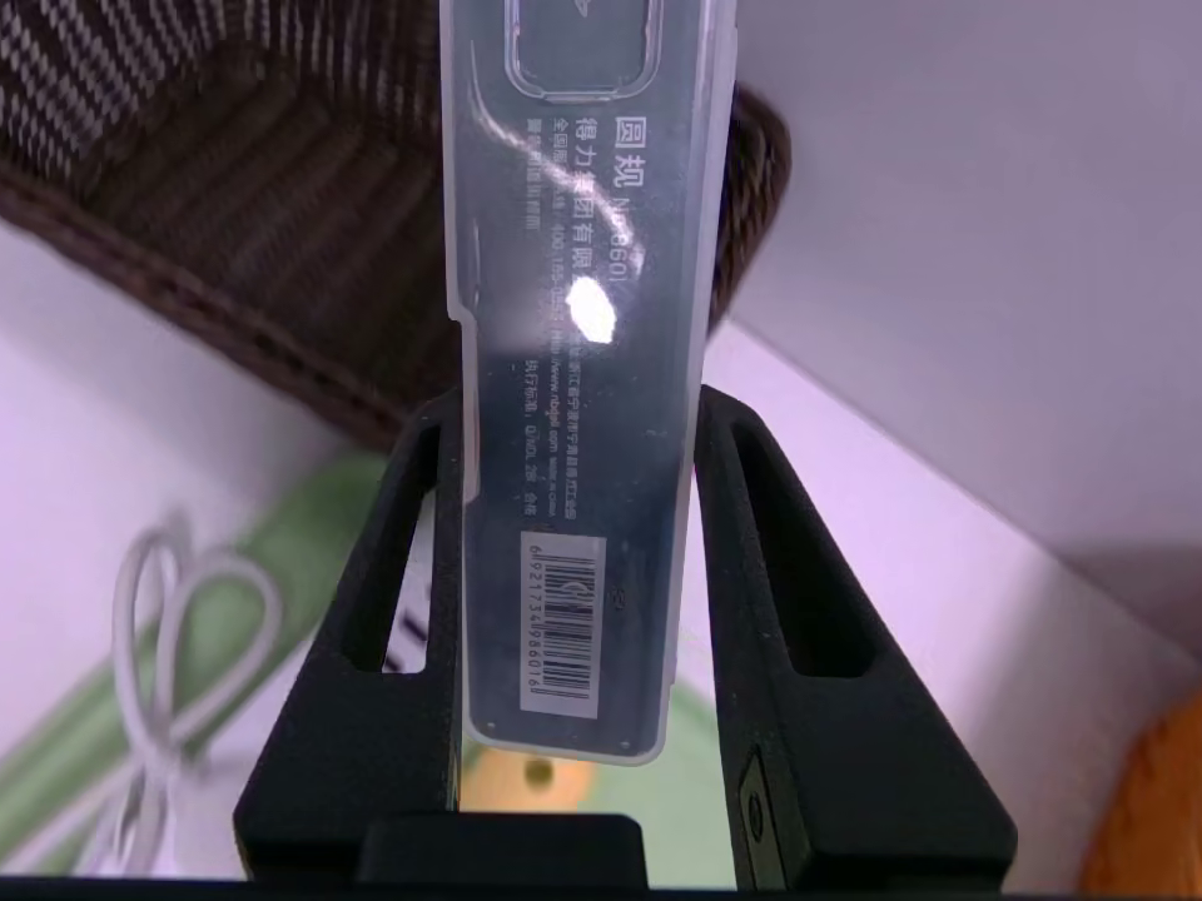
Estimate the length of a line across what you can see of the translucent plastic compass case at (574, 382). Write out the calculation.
Actual size ≈ 2.8 cm
Opposite edges: (463, 382), (699, 382)
Size in the image = 699 - 463 = 236 px
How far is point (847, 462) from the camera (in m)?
0.37
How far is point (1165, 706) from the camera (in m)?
0.34
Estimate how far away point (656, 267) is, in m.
0.09
